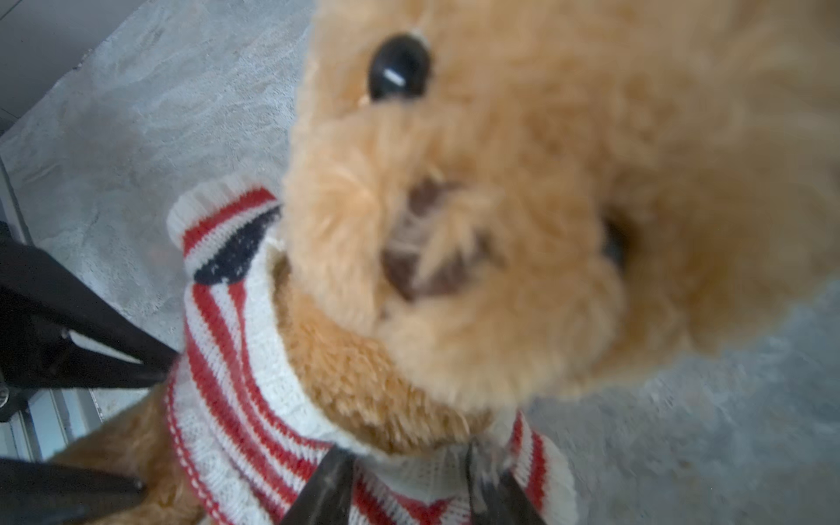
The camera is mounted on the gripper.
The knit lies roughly 2.0 inches from the fingertips.
